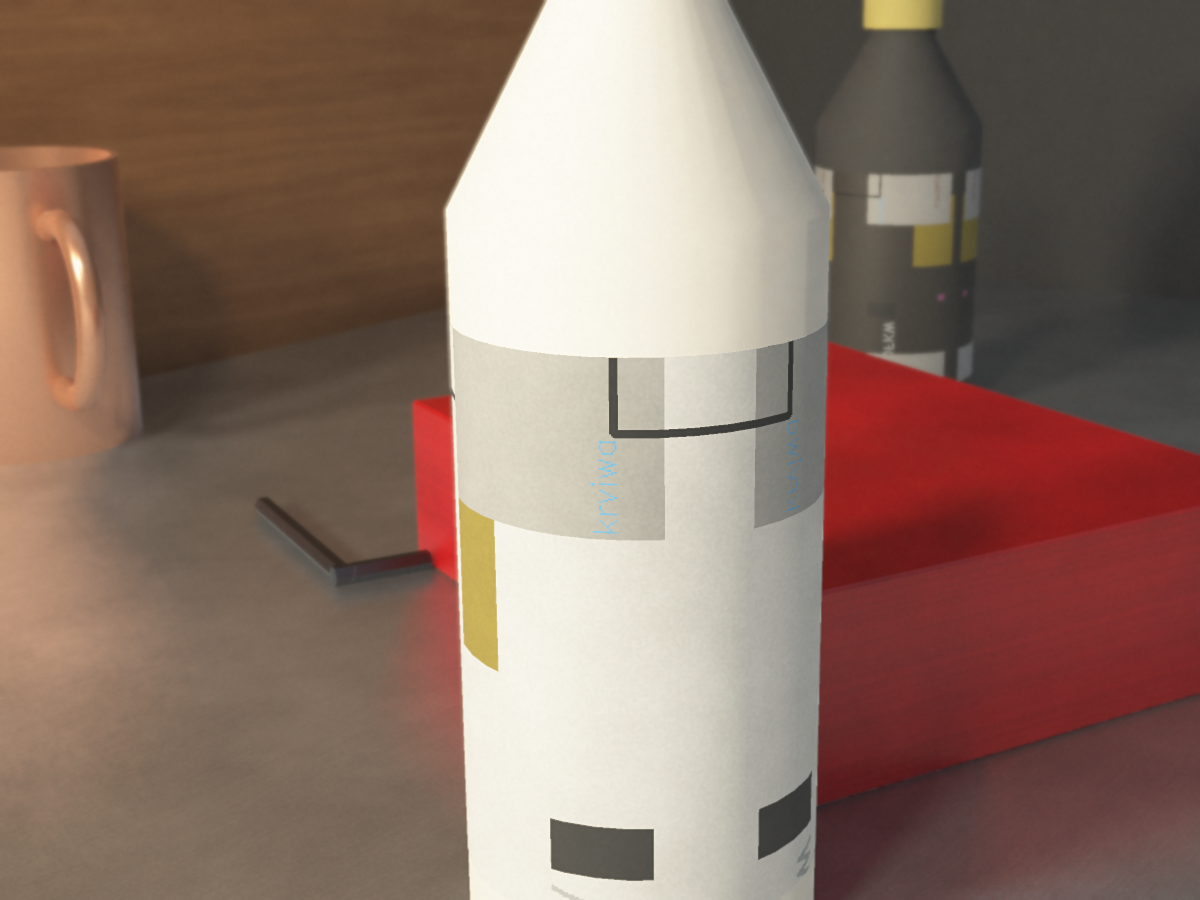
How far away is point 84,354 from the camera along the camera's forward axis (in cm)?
62.7

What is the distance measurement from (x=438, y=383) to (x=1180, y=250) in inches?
16.28

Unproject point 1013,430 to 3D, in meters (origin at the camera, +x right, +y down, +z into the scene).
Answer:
(0.117, -0.006, 0.499)

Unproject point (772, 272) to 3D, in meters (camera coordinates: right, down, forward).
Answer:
(0.028, -0.029, 0.291)

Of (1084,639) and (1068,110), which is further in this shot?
(1068,110)

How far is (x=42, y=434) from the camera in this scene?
0.66 meters

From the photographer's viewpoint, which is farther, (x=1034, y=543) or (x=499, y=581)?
(x=1034, y=543)

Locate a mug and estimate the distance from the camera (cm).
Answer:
(43, 309), 64.9 cm

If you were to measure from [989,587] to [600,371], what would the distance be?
0.493 ft

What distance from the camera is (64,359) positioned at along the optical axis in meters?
0.66

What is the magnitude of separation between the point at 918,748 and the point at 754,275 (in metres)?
0.16

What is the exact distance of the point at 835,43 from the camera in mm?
1032

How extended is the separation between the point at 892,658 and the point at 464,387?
135 millimetres

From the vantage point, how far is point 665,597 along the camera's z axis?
29.8 centimetres

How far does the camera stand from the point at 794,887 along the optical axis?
330mm

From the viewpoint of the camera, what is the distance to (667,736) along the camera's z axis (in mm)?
305

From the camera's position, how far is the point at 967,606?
39.9cm

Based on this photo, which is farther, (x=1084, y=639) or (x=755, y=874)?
(x=1084, y=639)
